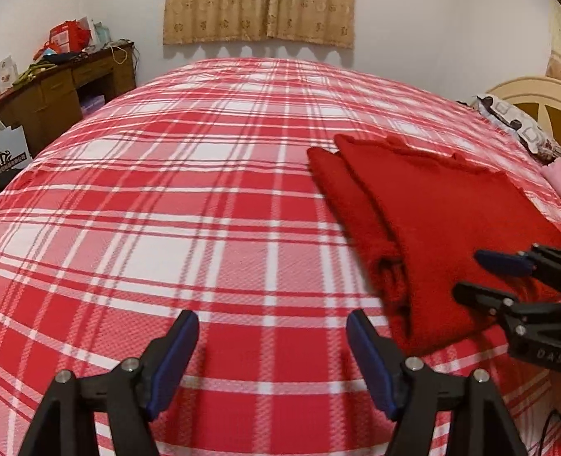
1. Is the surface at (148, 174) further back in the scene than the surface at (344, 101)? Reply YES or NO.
NO
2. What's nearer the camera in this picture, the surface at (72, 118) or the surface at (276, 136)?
surface at (276, 136)
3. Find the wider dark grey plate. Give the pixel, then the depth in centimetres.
not visible
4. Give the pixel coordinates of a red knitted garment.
(422, 223)
